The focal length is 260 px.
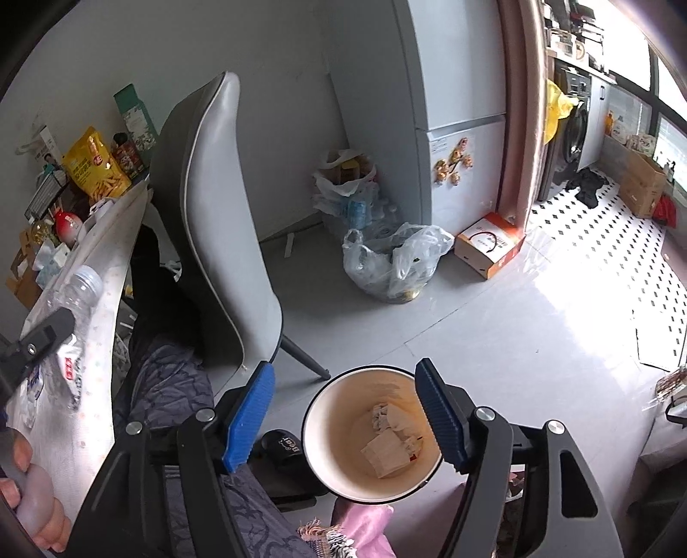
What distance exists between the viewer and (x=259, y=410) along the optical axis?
0.312ft

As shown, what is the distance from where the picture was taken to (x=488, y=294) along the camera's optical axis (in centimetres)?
91.1

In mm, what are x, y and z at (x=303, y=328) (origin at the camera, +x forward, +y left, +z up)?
(994, 154, -128)

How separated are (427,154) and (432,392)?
76.3 cm

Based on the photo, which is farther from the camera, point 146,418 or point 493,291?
point 493,291

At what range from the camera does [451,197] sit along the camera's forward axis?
827mm

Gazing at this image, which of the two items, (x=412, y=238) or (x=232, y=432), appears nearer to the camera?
(x=232, y=432)

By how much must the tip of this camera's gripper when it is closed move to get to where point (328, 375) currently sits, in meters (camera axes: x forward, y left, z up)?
(0.726, 0.052, -0.234)

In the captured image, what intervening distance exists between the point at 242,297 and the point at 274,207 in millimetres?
904

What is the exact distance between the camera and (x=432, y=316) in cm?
91.4

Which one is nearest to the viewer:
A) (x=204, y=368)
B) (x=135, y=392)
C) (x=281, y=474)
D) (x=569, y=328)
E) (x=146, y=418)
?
(x=146, y=418)

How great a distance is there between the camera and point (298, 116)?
89.6cm

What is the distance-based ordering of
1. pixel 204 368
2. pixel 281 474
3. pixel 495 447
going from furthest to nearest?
1. pixel 281 474
2. pixel 204 368
3. pixel 495 447

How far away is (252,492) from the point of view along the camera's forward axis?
246 mm

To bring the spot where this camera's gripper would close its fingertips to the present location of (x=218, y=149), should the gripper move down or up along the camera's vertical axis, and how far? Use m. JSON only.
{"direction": "up", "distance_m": 0.213}

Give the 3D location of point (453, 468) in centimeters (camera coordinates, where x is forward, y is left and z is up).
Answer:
(59.4, -31.7, -50.6)

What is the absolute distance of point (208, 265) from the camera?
0.308m

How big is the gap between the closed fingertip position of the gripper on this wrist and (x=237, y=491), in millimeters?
242

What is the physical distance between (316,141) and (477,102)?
0.687 meters

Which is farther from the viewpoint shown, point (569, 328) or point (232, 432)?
point (569, 328)

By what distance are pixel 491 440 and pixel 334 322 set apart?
93.0cm

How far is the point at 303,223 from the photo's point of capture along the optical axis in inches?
50.83

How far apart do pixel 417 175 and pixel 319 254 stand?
0.592 metres

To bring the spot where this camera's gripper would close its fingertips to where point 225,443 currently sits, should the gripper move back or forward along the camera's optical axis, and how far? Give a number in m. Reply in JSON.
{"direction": "back", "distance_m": 0.065}

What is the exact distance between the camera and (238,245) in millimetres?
362

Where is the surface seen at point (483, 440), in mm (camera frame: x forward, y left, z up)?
(61, -41, -43)

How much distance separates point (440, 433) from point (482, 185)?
3.447ft
